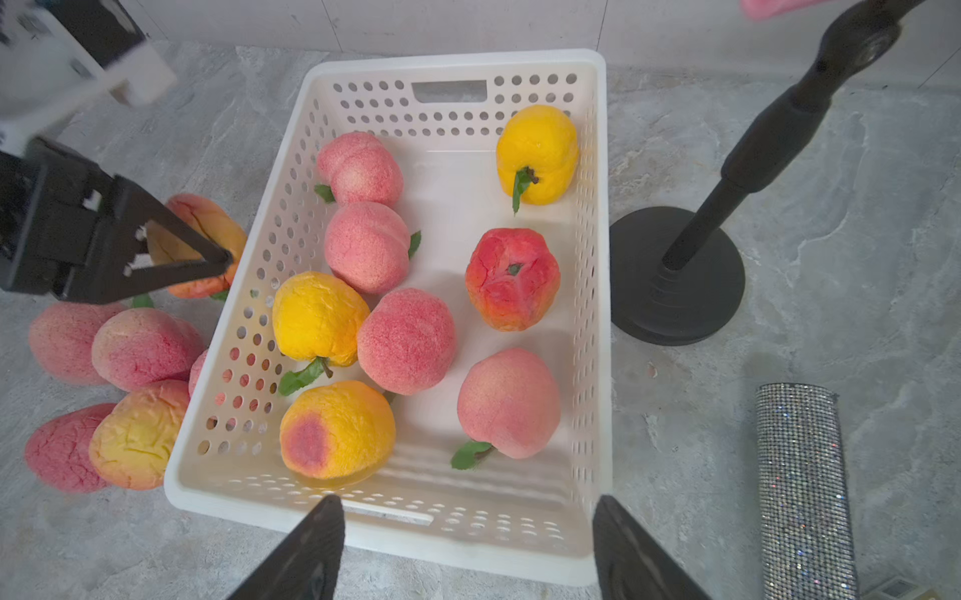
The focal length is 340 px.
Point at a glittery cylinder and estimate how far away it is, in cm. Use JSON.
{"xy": [806, 519], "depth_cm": 19.2}
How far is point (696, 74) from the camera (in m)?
0.35
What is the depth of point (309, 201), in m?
0.30
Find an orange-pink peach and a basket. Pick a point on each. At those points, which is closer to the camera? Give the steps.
Orange-pink peach: pixel (508, 401), depth ≈ 20.6 cm
Basket: pixel (468, 98), depth ≈ 31.5 cm
Comparison: 20.6 < 31.5
Closer: orange-pink peach
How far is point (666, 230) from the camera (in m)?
0.28
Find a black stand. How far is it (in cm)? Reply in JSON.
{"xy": [675, 259], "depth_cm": 25.2}
